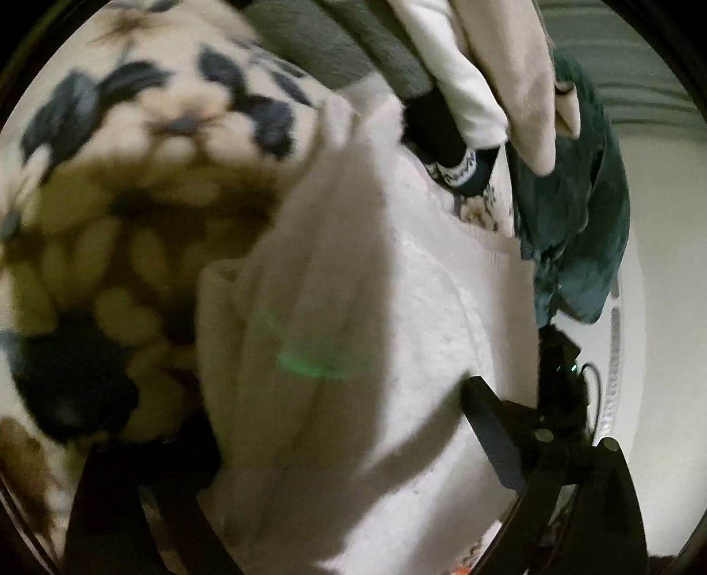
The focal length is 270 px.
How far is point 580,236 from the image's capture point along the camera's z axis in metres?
0.503

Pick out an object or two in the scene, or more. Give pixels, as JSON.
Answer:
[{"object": "floral blanket", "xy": [146, 186]}, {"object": "white garment", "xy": [397, 310]}]

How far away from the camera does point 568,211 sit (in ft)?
1.377

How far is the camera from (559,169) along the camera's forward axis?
381mm

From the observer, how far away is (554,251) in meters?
0.485

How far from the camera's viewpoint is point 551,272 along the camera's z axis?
1.678ft

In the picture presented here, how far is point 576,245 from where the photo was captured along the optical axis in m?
0.513

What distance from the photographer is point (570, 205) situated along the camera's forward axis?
415 millimetres

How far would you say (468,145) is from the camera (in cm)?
16.1
